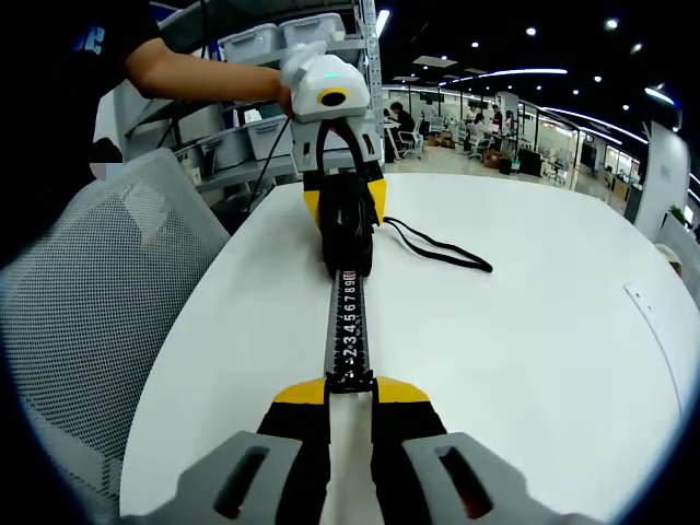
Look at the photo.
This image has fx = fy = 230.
how far away is the point at (302,84) from the black tape measure case at (346,222)
Report lengths in cm. A rough figure will do. Just the number.
14
What's the as-the-crow-flies distance from the point at (304,304) to the point at (488,130) (cm)? A rough figure will do. Just the number.
537
the depth at the point at (380,186) (cm)? A rough figure will do. Just the number.
23
Which has the larger depth value, the black tape measure case at (346,222) or the point at (488,130)?
point at (488,130)
farther from camera: the point at (376,235) or the point at (439,334)?
point at (376,235)
Please tell me the depth of the point at (312,345) as seen from the camera. Report lengths in cm. A rough figure will do. Just the number.
16
Please tell me the depth of the point at (304,304) as seen from the camera. Report lengths in cm. A rough figure will do. Just the number.
20
